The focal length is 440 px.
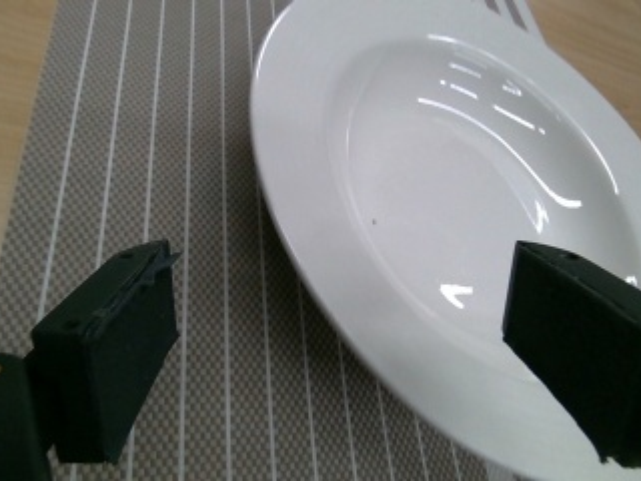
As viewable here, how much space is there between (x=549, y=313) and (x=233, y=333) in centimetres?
8.7

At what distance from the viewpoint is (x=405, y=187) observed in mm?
190

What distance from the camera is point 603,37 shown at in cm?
37.6

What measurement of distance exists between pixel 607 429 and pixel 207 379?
95mm

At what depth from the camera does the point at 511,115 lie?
0.220 metres

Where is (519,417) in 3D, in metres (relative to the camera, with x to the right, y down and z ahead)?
(0.055, 0.049, 0.123)

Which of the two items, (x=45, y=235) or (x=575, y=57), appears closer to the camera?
(x=45, y=235)

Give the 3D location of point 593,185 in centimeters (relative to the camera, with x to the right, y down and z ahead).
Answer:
(12.9, -2.6, 20.9)

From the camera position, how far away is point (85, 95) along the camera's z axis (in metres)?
0.147

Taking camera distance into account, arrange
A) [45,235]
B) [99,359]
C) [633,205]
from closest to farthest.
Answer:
[99,359]
[45,235]
[633,205]

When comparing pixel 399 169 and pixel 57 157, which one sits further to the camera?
pixel 399 169

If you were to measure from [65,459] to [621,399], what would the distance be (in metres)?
0.087

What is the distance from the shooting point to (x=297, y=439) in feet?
0.418

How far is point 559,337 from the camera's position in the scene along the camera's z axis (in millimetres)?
82

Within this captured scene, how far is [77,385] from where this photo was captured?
0.062 metres

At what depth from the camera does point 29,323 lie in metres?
0.111

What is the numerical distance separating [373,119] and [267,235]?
0.074 m
